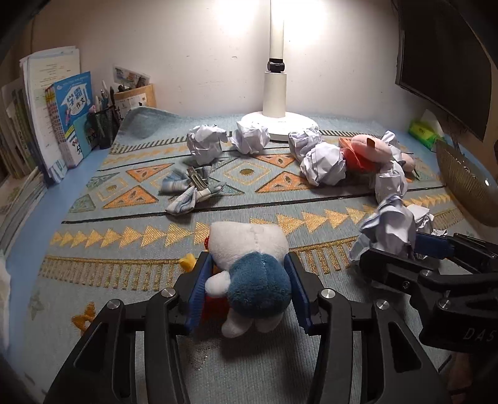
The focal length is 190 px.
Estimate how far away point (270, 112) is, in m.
0.357
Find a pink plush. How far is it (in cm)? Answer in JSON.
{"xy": [367, 146], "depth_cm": 17.3}
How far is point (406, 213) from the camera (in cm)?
9.7
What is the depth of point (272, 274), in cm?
9.2
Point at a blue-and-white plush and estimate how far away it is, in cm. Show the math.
Position in the image: (249, 253)
Opposite edges: (206, 280), (288, 276)
Size in pixels = √((288 − 206)² + (280 − 276)²) = 82 px
Actual size ≈ 4.3 cm
Distance = focal length × actual size / size in pixels = 190 × 4.3 / 82 = 10.0 cm
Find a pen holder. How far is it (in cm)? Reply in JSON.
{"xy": [104, 121], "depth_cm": 30.9}
